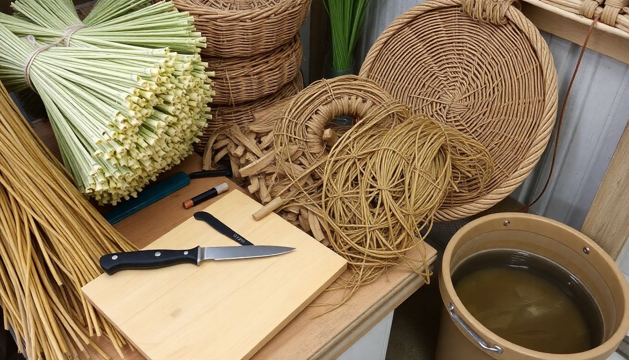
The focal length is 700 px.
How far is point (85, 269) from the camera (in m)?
0.770
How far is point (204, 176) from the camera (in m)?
0.935
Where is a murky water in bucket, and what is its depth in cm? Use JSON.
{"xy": [530, 301], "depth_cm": 92.7}
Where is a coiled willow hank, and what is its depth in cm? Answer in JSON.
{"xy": [393, 191], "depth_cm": 81.4}
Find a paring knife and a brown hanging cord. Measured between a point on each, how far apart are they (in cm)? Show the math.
Paring knife: pixel (185, 257), depth ≈ 78.0 cm
Brown hanging cord: pixel (562, 114), depth ≈ 94.2 cm
Gap in the image plane ≈ 51.0 cm
Depth gap = 94.2 − 78.0 = 16.2 cm
Total distance = √(gap in the image plane² + depth gap²) = √(51.0² + 16.2²) = 53.5 cm
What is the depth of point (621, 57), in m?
0.861
